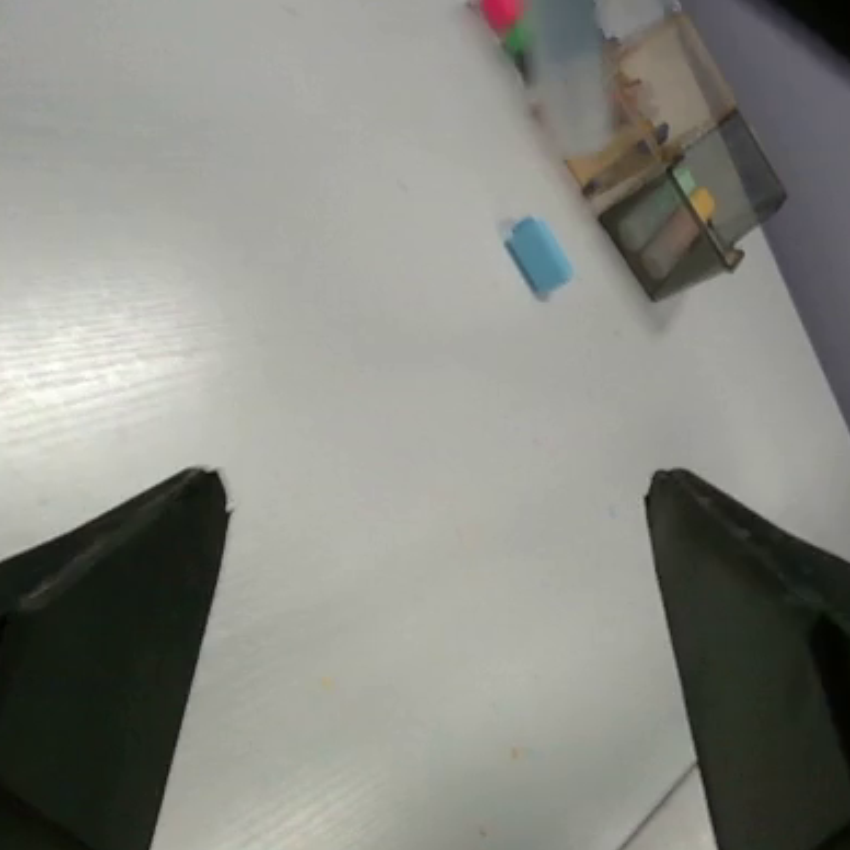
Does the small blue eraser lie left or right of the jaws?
Should be right.

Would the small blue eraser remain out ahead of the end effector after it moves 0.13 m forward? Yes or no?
yes

